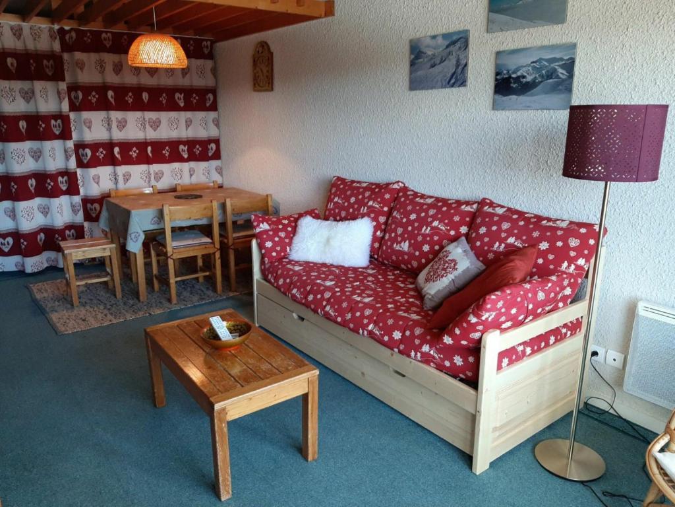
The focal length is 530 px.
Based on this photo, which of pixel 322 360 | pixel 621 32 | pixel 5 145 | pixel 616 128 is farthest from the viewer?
pixel 5 145

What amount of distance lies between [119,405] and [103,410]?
71mm

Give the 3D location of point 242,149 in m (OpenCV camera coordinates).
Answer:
(-0.90, -0.98, 4.95)

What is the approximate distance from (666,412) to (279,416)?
170cm

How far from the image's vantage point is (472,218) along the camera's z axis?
2730 millimetres

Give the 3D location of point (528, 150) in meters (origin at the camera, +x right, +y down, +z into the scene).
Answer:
(0.95, -0.51, 2.62)

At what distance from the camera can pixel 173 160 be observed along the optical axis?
198 inches

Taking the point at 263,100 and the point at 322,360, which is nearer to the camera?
the point at 322,360

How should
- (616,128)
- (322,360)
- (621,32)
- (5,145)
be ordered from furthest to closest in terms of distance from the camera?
(5,145) > (322,360) > (621,32) > (616,128)

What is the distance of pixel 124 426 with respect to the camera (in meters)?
2.37

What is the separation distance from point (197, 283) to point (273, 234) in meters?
1.27

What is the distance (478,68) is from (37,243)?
154 inches

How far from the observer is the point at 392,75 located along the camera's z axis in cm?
329

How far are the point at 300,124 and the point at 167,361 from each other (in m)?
2.48

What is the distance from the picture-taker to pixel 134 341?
322 centimetres

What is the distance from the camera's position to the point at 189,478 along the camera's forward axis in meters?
2.03

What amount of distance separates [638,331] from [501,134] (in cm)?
115

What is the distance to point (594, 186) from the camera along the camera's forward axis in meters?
2.39

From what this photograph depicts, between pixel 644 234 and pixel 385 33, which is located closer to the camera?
pixel 644 234

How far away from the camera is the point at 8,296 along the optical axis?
13.3 ft

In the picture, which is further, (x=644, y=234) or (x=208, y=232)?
(x=208, y=232)

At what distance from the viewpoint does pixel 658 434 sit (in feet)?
7.56

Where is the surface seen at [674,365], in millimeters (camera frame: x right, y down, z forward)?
(1374, 455, 2143)
